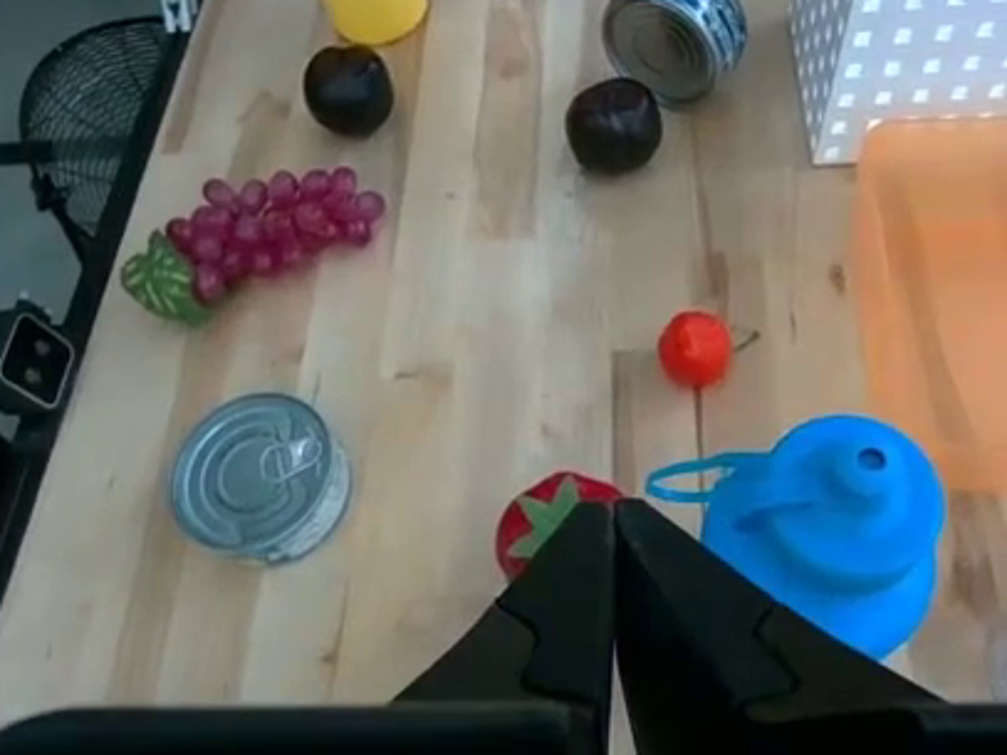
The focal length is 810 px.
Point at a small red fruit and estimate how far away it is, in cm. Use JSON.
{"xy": [696, 337], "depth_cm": 40.4}
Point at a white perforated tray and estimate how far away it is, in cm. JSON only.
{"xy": [924, 40], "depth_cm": 40.5}
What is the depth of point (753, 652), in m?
0.066
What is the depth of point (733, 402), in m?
0.424
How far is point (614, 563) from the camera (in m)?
0.089
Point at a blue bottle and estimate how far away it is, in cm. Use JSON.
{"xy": [825, 508], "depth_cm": 20.4}
